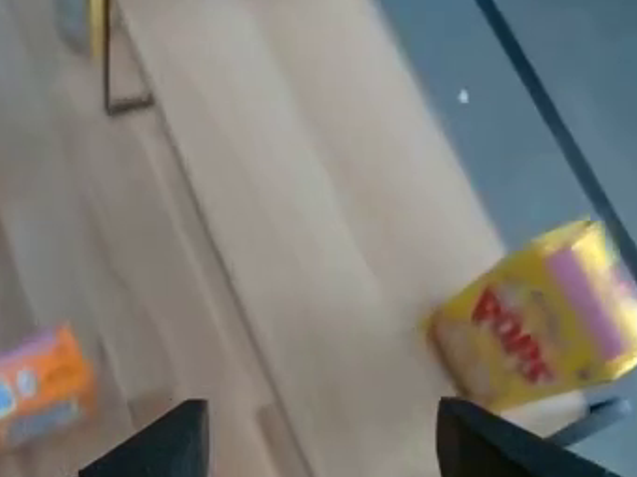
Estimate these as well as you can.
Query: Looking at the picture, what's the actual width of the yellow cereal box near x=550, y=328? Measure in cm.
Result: 7.2 centimetres.
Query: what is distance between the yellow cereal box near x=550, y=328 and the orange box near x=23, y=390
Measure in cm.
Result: 28.4 centimetres.
